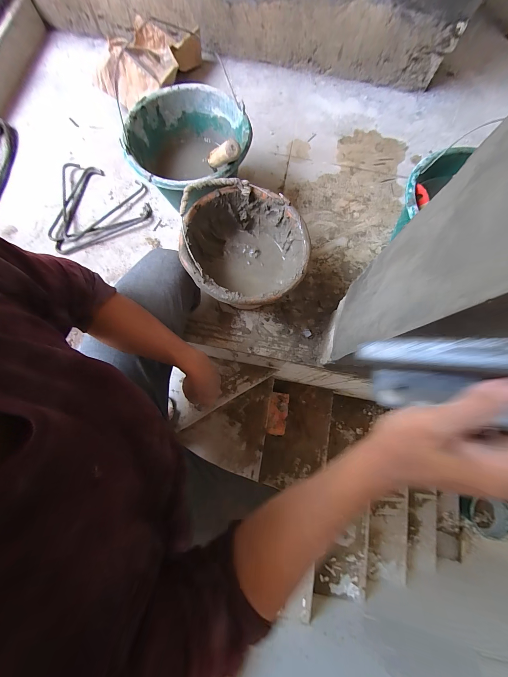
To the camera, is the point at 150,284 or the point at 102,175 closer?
the point at 150,284

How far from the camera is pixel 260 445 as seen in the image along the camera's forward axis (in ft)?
2.876

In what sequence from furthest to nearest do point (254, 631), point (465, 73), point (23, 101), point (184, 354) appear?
point (465, 73)
point (23, 101)
point (184, 354)
point (254, 631)

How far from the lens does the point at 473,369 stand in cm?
17.8

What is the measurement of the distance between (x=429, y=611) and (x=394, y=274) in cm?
144.4

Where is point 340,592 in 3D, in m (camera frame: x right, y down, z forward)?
(0.350, 1.025, 1.038)

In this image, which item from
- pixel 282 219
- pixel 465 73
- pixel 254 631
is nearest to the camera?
pixel 254 631

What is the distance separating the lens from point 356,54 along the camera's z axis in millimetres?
765

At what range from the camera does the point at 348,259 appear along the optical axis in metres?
0.682

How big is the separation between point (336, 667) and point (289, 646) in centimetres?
14.5

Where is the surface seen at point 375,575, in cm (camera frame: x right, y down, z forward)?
(55.5, 108.4, 117.6)

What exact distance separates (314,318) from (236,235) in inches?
10.65

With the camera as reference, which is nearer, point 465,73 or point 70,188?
point 70,188

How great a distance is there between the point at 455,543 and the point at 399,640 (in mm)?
891

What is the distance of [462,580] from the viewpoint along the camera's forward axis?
1308 mm

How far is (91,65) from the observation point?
76.3 cm

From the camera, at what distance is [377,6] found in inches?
26.50

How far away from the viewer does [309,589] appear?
924 mm

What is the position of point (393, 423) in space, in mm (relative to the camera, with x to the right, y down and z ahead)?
(109, 67, 201)

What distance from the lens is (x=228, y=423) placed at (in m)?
0.885

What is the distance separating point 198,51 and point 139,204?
0.483 m

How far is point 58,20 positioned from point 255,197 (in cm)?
86.6

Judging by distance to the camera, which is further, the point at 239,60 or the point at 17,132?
the point at 239,60
